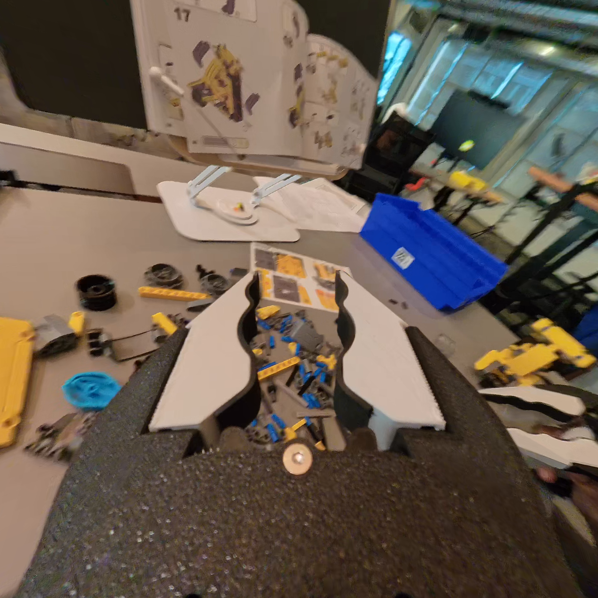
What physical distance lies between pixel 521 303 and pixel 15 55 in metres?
2.40

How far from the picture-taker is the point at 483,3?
417.9 centimetres

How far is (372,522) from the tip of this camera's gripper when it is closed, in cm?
12.2

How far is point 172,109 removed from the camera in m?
0.23

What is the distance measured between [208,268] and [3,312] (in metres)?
0.19

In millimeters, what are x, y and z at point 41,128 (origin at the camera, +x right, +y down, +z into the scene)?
(-1720, -1138, 1675)

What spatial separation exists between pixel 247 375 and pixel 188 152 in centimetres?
26.7

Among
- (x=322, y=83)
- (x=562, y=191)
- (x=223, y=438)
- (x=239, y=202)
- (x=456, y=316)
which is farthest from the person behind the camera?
(x=562, y=191)

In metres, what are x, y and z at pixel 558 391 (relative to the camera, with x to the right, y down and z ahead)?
(0.286, 0.102, 0.277)

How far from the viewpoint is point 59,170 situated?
355mm

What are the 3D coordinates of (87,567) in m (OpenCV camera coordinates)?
(-0.033, 0.041, 0.039)

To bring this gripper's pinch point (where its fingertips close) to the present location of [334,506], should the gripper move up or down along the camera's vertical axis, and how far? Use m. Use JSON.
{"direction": "down", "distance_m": 0.052}

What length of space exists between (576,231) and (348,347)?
6.070 ft

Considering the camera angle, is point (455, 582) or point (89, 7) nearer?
point (455, 582)

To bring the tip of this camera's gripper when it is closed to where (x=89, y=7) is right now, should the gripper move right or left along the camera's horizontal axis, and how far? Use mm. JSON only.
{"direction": "left", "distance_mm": 145}

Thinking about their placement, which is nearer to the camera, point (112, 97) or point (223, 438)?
point (223, 438)

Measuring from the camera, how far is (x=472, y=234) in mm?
4682

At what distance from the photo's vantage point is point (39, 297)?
225 millimetres

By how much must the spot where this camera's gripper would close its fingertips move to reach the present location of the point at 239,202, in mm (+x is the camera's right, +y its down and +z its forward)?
(-110, -163, 311)

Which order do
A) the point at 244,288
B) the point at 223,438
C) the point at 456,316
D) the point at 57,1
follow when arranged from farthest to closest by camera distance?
the point at 456,316 → the point at 57,1 → the point at 244,288 → the point at 223,438

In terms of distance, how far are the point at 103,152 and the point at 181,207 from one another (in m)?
0.18

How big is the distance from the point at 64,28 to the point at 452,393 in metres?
0.31

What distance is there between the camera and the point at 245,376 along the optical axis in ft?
0.24

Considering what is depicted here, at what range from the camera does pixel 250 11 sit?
223mm

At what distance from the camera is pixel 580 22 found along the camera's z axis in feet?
11.21

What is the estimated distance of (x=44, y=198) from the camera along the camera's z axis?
307mm

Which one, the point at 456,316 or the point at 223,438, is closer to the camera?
the point at 223,438
